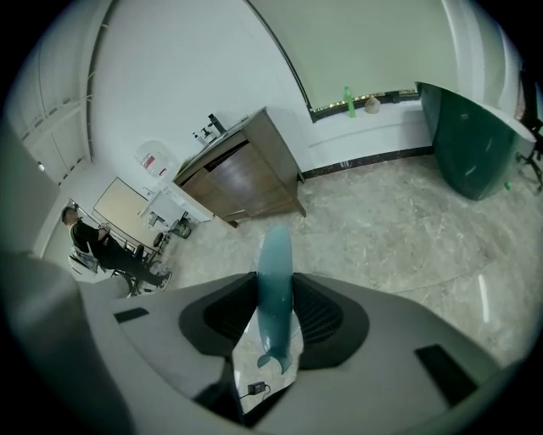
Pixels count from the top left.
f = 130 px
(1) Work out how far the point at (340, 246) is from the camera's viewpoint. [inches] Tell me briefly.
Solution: It's about 29.0 inches away.
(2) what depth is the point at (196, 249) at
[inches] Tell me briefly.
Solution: Looks like 59.8 inches.
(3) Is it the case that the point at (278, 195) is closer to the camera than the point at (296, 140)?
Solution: Yes
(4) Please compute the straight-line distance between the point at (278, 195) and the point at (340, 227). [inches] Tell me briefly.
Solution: My estimate is 18.6 inches.
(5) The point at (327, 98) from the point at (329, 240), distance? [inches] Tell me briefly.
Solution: approx 43.1 inches
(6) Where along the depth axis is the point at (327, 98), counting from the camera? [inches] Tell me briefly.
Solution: Approximately 30.3 inches.
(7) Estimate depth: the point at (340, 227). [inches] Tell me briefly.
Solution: Maybe 32.0 inches.
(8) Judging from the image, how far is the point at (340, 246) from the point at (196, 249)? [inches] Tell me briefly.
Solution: Around 65.4 inches.
